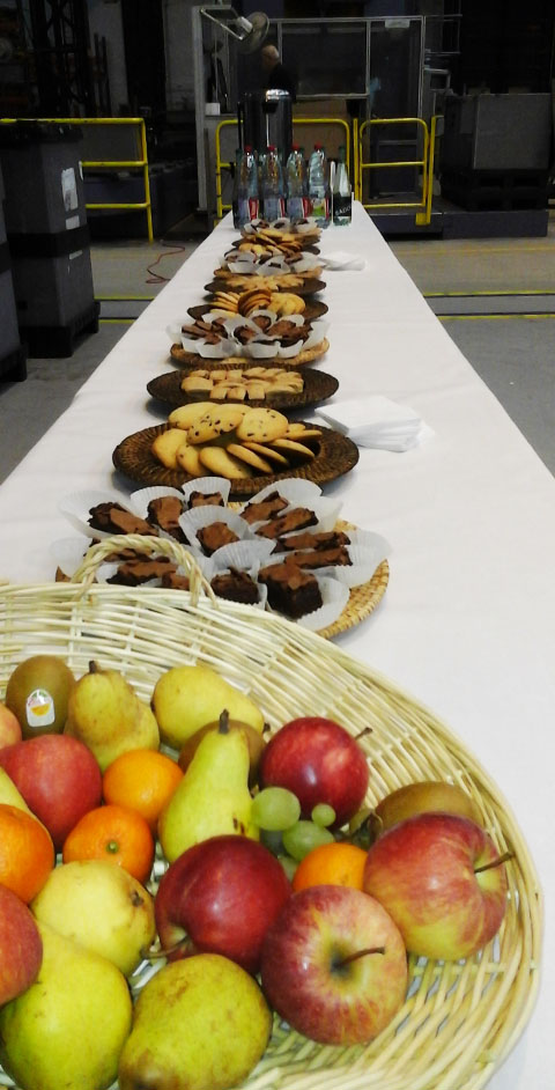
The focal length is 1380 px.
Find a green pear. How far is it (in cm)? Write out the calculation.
Pixel: (209, 794)
Opposite edges: (171, 862), (242, 731)
Span in pixels = sqrt((242 - 171)**2 + (862 - 731)**2) = 149 px
Real span ~ 9.2 cm
Distance from the camera = focal length * real span / span in pixels = 1380 * 9.2 / 149 = 85.2 cm
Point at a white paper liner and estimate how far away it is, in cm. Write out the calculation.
Pixel: (288, 492)
Opposite edges: (243, 505), (320, 488)
Span in pixels = sqrt((320 - 243)**2 + (505 - 488)**2) = 79 px
Real span ~ 7.4 cm
Distance from the camera = focal length * real span / span in pixels = 1380 * 7.4 / 79 = 129.3 cm
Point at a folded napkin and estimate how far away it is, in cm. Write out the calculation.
Pixel: (376, 422)
Opposite edges: (316, 410), (429, 433)
Span in pixels = sqrt((429 - 316)**2 + (433 - 410)**2) = 115 px
Real span ~ 13.0 cm
Distance from the camera = focal length * real span / span in pixels = 1380 * 13.0 / 115 = 156.0 cm
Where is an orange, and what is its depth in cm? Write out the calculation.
Pixel: (112, 840)
Opposite edges: (71, 831), (153, 848)
Span in pixels = sqrt((153 - 71)**2 + (848 - 831)**2) = 84 px
Real span ~ 5.3 cm
Distance from the camera = focal length * real span / span in pixels = 1380 * 5.3 / 84 = 87.1 cm
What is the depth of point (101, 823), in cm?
86.9
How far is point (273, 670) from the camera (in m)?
1.02
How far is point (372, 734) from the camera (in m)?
0.96
